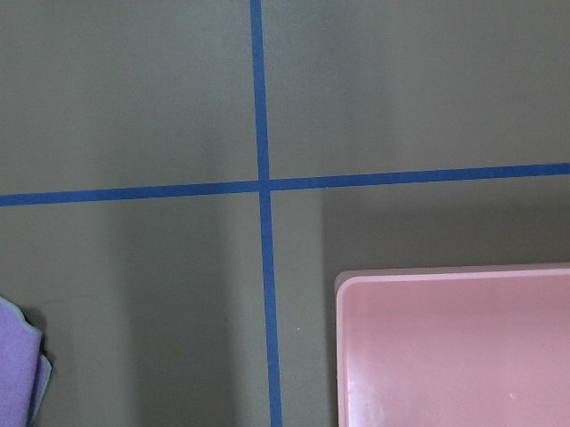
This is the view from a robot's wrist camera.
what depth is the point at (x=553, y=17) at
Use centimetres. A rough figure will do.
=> The camera is 37 centimetres from the point at (x=553, y=17).
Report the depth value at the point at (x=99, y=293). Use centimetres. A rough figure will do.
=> Approximately 37 centimetres.
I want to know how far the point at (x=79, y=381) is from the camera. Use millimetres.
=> 369 millimetres, roughly.
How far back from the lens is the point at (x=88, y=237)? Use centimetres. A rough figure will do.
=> Around 37 centimetres.
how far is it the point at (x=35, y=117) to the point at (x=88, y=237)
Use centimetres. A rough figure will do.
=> Around 12 centimetres.
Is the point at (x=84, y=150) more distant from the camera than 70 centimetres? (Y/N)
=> N
